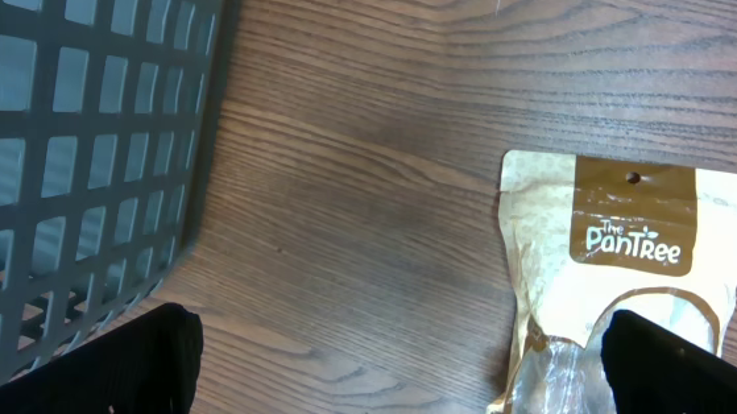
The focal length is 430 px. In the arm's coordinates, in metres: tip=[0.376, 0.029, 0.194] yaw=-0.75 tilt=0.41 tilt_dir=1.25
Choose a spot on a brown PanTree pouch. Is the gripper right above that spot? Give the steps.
Brown PanTree pouch: at (637, 236)
Where the gripper would land: (449, 203)
Gap right in the picture ~ 0.110 m
Gap up in the picture ~ -0.012 m
Picture right, in the arm's axes = (cos(yaw), sin(yaw)) = (cos(-0.75), sin(-0.75)) = (0.732, -0.682)
Picture up, in the arm's axes = (-sin(yaw), cos(yaw)) = (0.682, 0.732)
Move = gap right * picture right + gap up * picture up = 0.110 * (0.732, -0.682) + (-0.012) * (0.682, 0.732) = (0.072, -0.084) m
Goal = tip + move = (0.376, 0.029) + (0.072, -0.084) = (0.448, -0.055) m
Length of the move = sqrt(0.072**2 + (-0.084)**2) = 0.111 m
Lined up (within 0.02 m)? 0.111 >= 0.02, so no
